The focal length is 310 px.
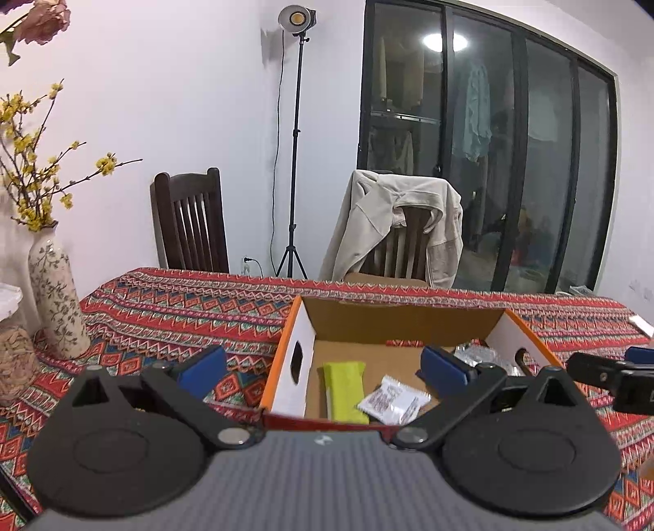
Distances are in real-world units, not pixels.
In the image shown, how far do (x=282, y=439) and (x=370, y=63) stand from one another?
6.967 ft

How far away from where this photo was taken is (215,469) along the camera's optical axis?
0.155 ft

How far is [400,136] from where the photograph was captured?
1913mm

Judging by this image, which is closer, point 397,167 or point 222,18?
point 222,18

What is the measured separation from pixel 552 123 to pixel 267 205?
2.224m

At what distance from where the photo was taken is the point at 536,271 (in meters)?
2.091

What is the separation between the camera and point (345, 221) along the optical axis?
1.288 meters

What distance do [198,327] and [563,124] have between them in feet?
8.872

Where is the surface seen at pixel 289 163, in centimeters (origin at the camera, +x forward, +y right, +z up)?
(168.1, -20.3, 62.8)

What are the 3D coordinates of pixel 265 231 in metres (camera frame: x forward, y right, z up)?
(1.720, -0.335, 0.233)

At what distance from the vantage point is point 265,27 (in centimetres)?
133.8

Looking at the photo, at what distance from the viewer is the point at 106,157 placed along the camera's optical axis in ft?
1.190

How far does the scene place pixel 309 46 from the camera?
147.3 centimetres

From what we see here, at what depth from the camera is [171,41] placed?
60.5 cm

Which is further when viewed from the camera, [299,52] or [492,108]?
[492,108]

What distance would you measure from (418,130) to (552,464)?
2.189m

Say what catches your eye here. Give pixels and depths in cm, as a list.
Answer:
- small white sachet [395,400]: 30.8 cm
- cardboard box [294,355]: 33.5 cm
- green packet [346,390]: 31.6 cm

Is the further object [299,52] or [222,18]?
[299,52]
